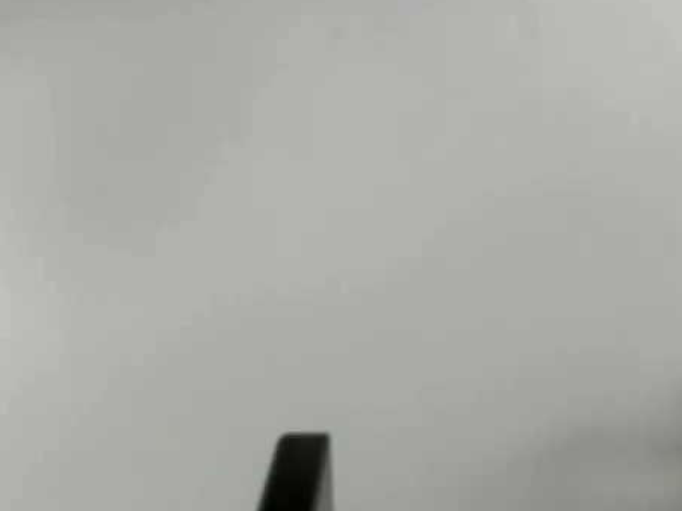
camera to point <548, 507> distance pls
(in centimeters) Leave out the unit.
39.4

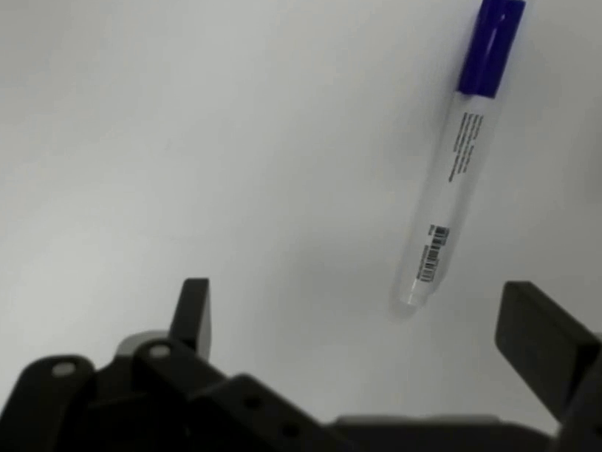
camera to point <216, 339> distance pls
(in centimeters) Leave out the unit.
28.0

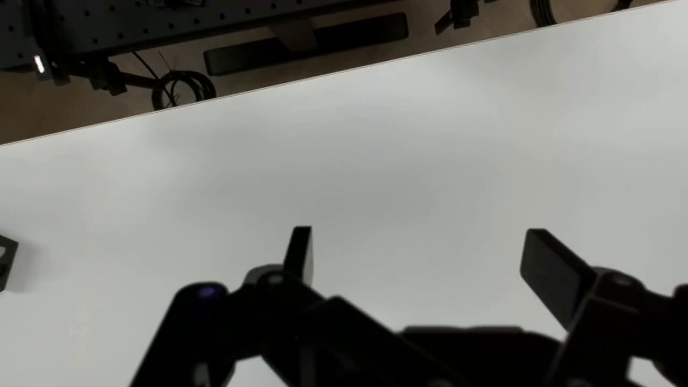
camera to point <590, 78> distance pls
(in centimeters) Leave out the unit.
50.4

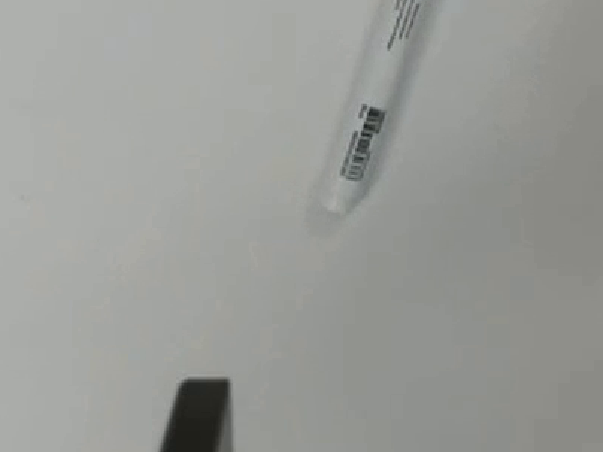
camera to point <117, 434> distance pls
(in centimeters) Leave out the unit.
42.1

